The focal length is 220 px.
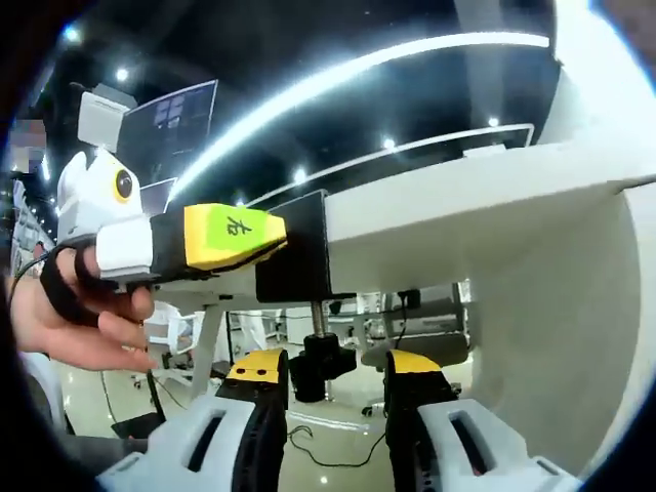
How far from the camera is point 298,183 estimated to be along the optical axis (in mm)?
3738

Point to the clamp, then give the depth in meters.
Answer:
[295, 261], 0.107 meters

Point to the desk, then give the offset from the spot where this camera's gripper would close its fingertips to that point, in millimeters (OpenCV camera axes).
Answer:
[482, 204], offset (46, -72, -56)

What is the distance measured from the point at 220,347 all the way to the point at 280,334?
5.593ft

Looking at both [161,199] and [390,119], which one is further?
[390,119]

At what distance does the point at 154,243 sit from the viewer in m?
0.072

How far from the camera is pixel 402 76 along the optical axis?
1921 millimetres

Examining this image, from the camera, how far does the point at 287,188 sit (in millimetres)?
3863

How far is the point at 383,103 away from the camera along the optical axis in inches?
92.86

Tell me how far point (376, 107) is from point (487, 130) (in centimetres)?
174.3

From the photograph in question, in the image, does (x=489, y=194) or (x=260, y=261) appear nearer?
(x=489, y=194)

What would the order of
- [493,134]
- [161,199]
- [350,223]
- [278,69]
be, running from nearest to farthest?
[350,223] < [161,199] < [278,69] < [493,134]

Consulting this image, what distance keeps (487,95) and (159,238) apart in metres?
3.531

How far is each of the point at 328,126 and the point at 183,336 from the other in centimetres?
298.9

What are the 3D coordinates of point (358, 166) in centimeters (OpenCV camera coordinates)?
(33.3, -136.9, 349.8)

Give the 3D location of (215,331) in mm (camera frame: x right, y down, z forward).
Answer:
(-381, 262, 558)

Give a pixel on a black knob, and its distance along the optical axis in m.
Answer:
(320, 367), 0.095 m

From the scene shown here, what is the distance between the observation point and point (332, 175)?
3.695 m

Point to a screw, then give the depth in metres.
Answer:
(318,321), 0.111 metres

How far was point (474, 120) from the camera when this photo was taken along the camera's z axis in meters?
2.431

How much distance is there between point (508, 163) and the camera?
0.066m
